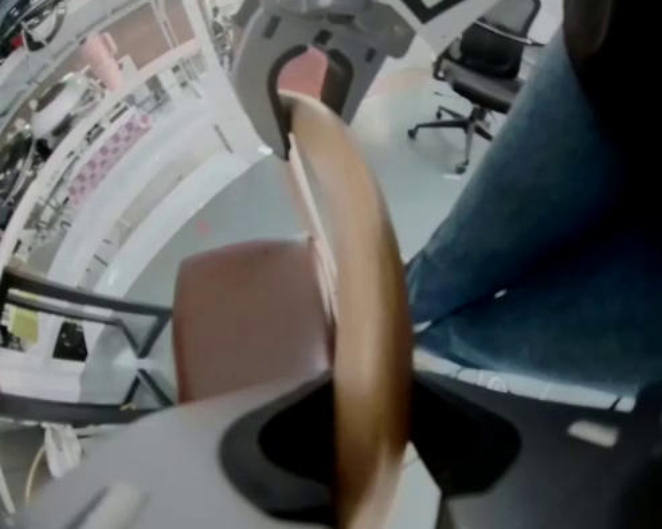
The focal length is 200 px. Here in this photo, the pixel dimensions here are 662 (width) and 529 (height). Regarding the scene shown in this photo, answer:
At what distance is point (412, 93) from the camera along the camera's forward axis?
1334 millimetres

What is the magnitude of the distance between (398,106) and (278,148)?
5.402ft

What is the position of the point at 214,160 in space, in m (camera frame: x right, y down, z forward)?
(-0.955, -0.823, 1.453)

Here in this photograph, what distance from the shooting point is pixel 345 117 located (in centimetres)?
14.1

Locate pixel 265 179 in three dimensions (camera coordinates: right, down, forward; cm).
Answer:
(-37.2, -46.9, 107.4)

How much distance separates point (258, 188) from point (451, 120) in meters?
1.18

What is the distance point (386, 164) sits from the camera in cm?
100.2

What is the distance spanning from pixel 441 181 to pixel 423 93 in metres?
1.17

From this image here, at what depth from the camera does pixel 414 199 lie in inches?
34.95

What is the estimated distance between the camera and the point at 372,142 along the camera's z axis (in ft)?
3.57

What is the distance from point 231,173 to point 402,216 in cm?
121.5

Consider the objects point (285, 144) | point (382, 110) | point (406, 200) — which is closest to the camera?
point (285, 144)

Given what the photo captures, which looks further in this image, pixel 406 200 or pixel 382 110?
pixel 382 110

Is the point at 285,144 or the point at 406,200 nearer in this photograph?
the point at 285,144

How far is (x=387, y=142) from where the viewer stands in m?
1.07

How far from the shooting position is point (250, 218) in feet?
3.22

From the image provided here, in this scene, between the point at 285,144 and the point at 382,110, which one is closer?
the point at 285,144

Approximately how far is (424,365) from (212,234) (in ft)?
3.73

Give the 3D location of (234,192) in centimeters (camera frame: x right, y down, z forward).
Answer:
(-54.5, -39.7, 107.2)

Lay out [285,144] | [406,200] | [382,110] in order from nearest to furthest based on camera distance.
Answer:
[285,144], [406,200], [382,110]

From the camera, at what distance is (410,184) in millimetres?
926

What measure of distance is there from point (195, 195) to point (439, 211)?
1.58m

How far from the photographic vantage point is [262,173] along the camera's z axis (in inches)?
43.18
